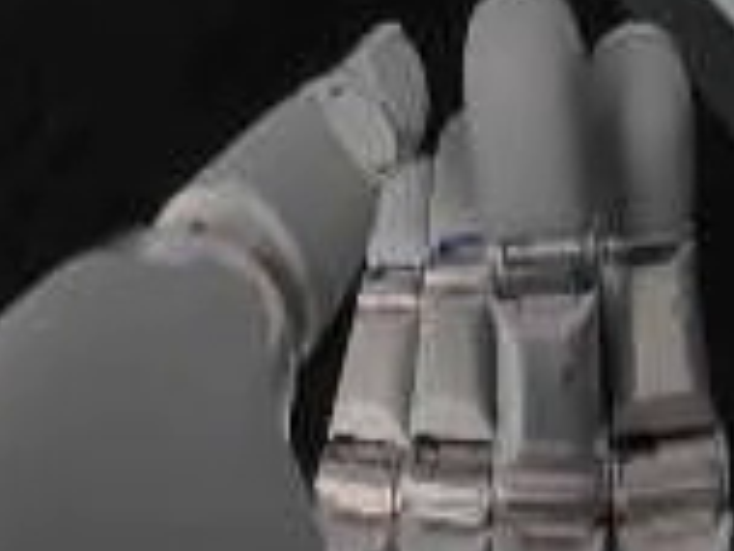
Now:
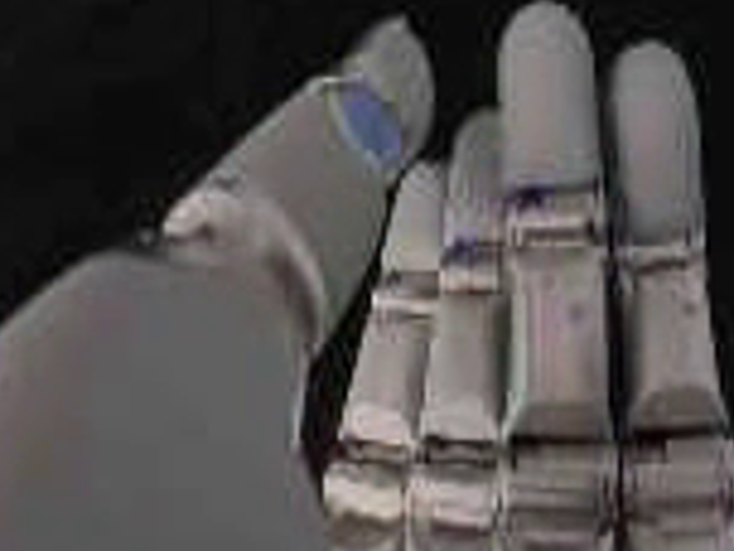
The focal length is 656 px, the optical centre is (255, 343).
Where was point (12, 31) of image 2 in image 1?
out of view
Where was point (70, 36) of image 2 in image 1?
out of view
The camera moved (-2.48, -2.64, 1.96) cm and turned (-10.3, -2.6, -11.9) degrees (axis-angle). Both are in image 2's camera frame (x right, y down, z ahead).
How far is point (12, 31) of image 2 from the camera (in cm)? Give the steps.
Match in image 1: out of view, so can't triangulate
Depth by eye ≈ 93.7 cm
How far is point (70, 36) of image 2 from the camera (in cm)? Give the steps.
Match in image 1: out of view, so can't triangulate
Depth by eye ≈ 87.9 cm
